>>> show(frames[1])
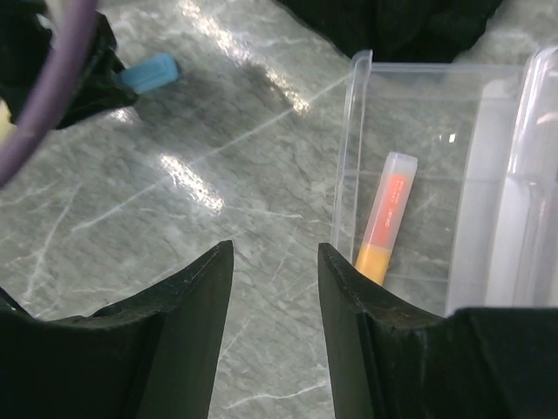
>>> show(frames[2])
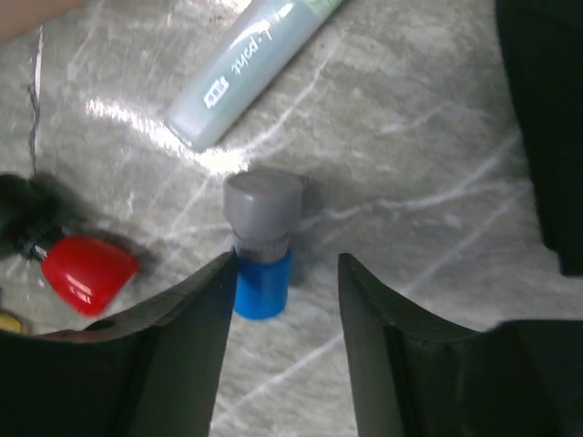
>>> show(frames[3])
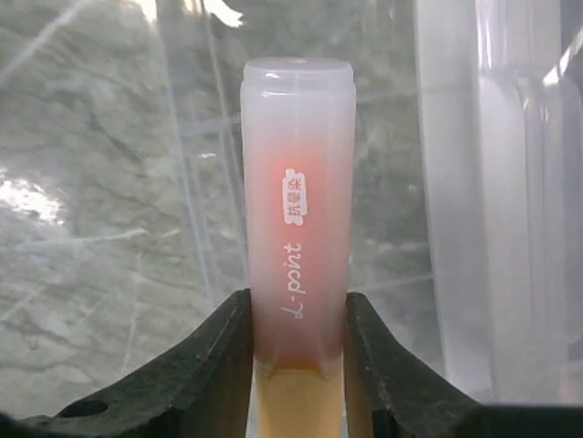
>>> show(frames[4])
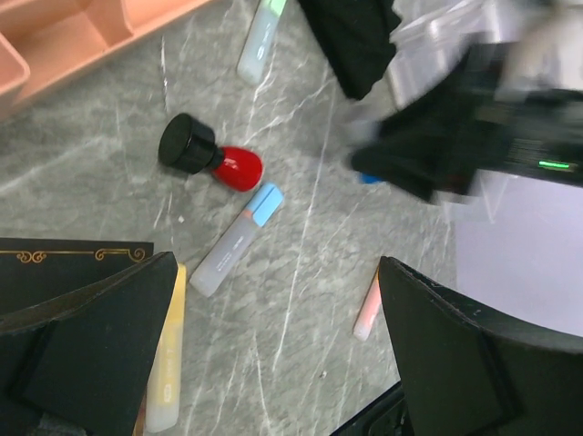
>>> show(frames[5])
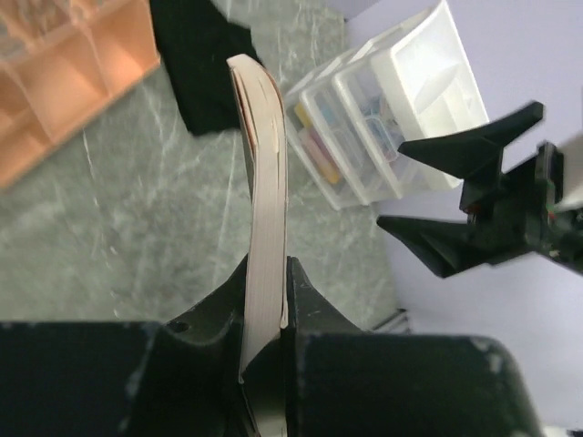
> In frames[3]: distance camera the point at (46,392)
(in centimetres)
26.2 centimeters
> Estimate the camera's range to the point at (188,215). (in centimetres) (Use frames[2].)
17.8 centimeters
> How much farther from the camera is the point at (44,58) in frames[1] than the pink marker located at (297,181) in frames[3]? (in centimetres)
6.4 centimeters
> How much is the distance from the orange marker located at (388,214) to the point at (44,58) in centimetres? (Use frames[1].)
24.0 centimeters
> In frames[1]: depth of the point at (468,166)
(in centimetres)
27.1 centimeters
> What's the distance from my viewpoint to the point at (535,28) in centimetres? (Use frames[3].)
16.7 centimeters
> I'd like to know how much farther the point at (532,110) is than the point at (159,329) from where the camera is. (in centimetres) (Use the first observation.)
12.7 centimeters
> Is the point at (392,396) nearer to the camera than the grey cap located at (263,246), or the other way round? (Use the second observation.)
The point at (392,396)
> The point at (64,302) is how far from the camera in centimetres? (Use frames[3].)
25.4 centimeters
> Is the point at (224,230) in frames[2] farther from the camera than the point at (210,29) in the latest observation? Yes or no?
No
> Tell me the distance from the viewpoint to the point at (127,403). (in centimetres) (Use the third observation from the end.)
7.8 centimeters
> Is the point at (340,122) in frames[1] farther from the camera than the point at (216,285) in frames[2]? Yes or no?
Yes
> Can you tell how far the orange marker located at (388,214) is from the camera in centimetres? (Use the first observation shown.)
26.1 centimeters
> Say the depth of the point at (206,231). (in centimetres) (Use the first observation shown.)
31.1 centimeters
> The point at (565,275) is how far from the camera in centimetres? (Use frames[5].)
62.9 centimeters
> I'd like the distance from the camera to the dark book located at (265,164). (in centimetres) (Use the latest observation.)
10.1 centimeters
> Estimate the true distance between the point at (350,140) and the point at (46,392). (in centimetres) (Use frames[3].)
21.0 centimeters
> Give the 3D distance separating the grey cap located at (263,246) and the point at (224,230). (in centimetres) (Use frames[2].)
4.1 centimeters
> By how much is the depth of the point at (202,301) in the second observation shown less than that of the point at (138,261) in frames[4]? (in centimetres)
14.5 centimeters
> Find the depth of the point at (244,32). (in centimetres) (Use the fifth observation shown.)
54.9 centimeters
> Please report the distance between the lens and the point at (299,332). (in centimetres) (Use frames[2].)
19.6 centimeters
